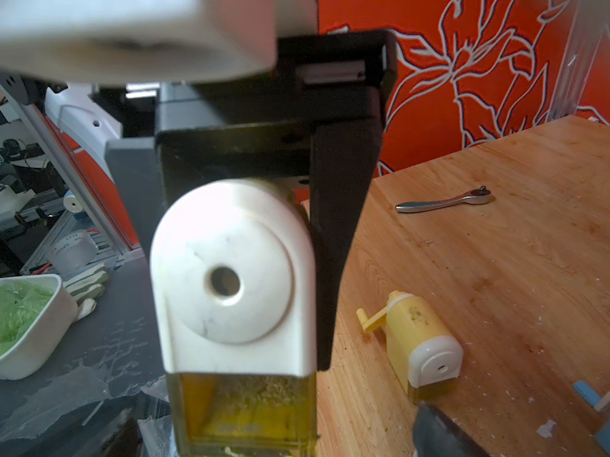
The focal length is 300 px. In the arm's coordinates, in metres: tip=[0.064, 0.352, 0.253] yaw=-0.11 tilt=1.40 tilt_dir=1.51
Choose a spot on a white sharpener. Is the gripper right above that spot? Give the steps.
White sharpener: pixel (234, 276)
Where the gripper would land: (277, 423)
Gap right in the image: about 0.000 m
Gap up in the image: about 0.011 m
Image right, in the arm's axes = (cos(yaw), sin(yaw)) = (cos(-0.11), sin(-0.11)) = (0.994, -0.110)
Image up, in the arm's axes = (-sin(yaw), cos(yaw)) = (0.110, 0.994)
Move = gap right * image right + gap up * image up = 0.000 * (0.994, -0.110) + 0.011 * (0.110, 0.994) = (0.001, 0.011) m
New position = tip + move = (0.064, 0.352) + (0.001, 0.011) = (0.065, 0.363) m
Length of the move = sqrt(0.001^2 + 0.011^2) = 0.011 m
Lined up (within 0.02 m)? 0.011 < 0.02, so yes
